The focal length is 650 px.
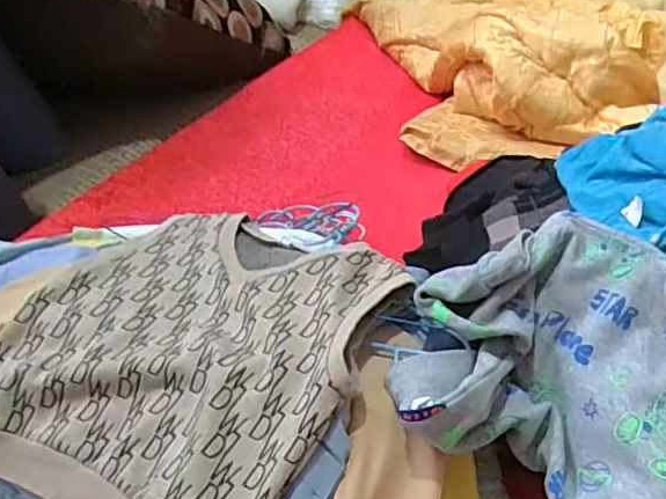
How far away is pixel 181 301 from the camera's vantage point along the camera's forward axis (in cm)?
57.0

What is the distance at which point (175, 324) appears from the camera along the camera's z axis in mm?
545

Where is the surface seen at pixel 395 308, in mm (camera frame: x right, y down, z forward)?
(54, 51, 545)

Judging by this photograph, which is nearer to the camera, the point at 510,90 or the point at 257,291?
the point at 257,291

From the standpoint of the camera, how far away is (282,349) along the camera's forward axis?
484 mm

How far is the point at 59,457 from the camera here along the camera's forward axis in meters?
0.491

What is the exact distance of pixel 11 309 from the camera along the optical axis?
1.929 ft

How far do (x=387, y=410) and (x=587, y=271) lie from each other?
19.3 centimetres

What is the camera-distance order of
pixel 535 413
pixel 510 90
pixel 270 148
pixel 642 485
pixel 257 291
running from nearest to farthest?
pixel 642 485 → pixel 535 413 → pixel 257 291 → pixel 510 90 → pixel 270 148

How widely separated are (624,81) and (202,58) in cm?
78.6

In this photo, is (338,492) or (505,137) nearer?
(338,492)

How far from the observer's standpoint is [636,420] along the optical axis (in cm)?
42.2

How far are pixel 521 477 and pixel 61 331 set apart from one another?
1.309 feet

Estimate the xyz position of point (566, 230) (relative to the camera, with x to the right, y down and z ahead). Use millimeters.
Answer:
(189, -15, 512)

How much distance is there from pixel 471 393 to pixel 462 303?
8.6 centimetres

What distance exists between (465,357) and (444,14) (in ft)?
3.351

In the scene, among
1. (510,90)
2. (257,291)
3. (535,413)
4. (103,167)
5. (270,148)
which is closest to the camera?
(535,413)

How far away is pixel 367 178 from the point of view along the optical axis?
1023 millimetres

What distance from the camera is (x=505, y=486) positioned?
514 millimetres

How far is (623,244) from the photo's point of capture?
48.9 centimetres

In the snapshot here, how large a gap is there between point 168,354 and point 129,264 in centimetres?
13.8

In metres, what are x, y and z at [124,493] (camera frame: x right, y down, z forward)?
(-0.144, 0.172, 0.459)

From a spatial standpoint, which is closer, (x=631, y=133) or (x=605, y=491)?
(x=605, y=491)
